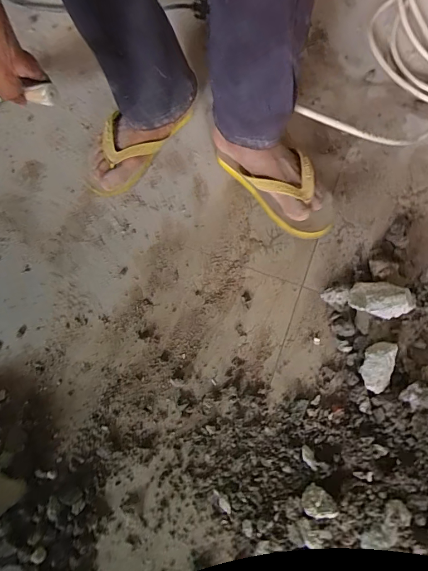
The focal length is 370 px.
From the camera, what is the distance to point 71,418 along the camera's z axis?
19.85 inches

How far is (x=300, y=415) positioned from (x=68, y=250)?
0.42 m

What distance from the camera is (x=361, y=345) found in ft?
1.70

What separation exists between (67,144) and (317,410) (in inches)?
23.09

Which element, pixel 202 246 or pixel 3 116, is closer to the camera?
pixel 202 246

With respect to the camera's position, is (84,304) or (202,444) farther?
(84,304)

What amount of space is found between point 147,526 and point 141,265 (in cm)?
35.2

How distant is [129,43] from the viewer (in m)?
0.43

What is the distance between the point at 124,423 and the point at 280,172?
0.41 metres

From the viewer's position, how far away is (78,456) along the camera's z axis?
488 millimetres

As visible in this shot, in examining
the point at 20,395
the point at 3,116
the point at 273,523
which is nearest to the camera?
the point at 273,523

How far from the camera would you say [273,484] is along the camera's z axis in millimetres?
471

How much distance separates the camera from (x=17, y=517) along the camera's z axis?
0.44 meters

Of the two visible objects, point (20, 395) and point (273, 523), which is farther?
point (20, 395)

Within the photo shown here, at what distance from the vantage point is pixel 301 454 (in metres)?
0.48

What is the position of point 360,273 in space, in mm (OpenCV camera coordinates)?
(215, -18, 540)

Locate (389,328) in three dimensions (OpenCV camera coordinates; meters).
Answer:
(0.252, 0.061, 0.528)

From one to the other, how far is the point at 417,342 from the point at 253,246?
27.2cm

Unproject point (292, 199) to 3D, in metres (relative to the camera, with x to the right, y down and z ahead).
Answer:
(0.113, -0.123, 0.527)

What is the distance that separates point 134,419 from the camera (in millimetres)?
504

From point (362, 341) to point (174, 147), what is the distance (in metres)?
0.44

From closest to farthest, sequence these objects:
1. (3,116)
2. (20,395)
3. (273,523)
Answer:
1. (273,523)
2. (20,395)
3. (3,116)

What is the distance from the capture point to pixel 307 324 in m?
0.54
